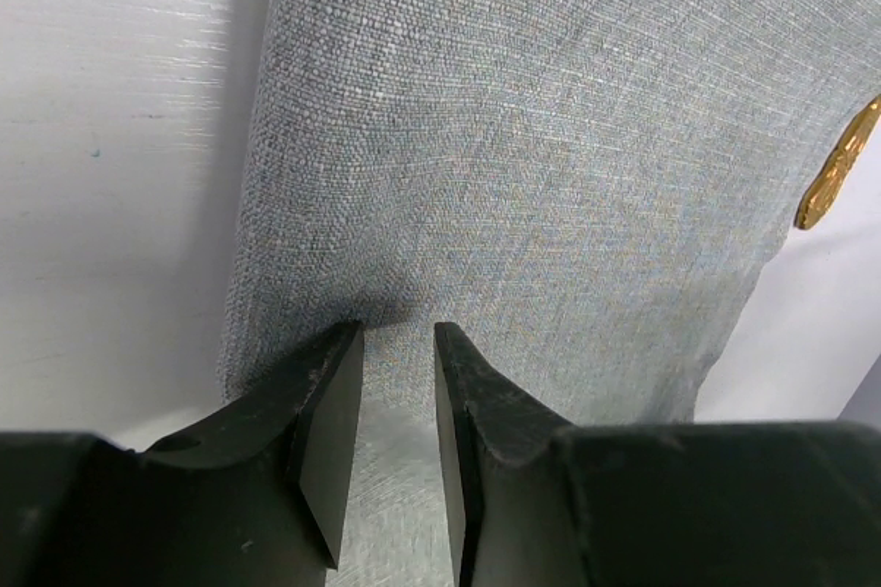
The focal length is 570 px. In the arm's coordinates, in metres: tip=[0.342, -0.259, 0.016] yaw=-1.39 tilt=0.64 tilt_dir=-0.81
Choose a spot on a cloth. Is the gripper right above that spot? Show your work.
Cloth: pixel (545, 129)
Where the gripper would land: (385, 322)
Offset right in the picture ≈ 0.050 m
Offset up in the picture ≈ 0.044 m
Picture right, in the arm's axes = (cos(yaw), sin(yaw)) = (cos(-1.39), sin(-1.39)) = (0.180, -0.984)
Picture up, in the arm's axes = (-sin(yaw), cos(yaw)) = (0.984, 0.180)
Move = offset right × picture right + offset up × picture up = 0.050 × (0.180, -0.984) + 0.044 × (0.984, 0.180) = (0.052, -0.041) m
Goal = tip + move = (0.342, -0.259) + (0.052, -0.041) = (0.394, -0.300) m
Distance to move = √(0.052² + (-0.041)²) = 0.066 m
Lined up (within 0.02 m)? 0.066 ≥ 0.02, so no
